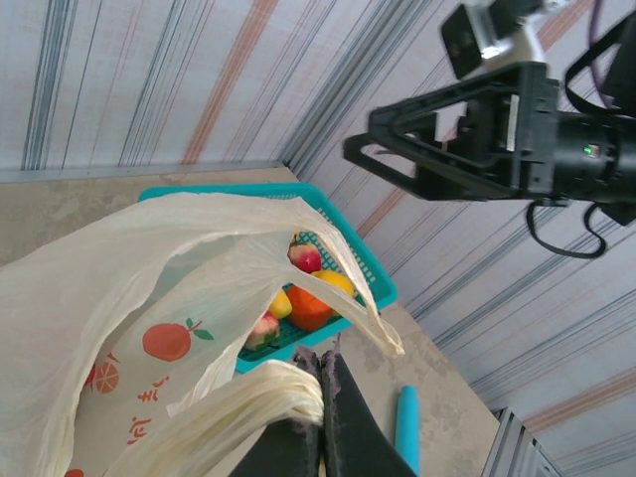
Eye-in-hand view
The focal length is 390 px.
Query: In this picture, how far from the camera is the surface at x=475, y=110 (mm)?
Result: 218 millimeters
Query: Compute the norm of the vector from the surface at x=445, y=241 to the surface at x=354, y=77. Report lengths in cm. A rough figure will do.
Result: 40 centimeters
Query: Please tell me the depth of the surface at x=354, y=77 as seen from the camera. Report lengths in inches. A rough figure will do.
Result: 33 inches
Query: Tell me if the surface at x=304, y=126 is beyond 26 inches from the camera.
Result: yep
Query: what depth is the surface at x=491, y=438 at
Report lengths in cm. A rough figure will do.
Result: 69 centimeters
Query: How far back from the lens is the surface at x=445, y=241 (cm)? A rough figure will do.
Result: 80 centimeters
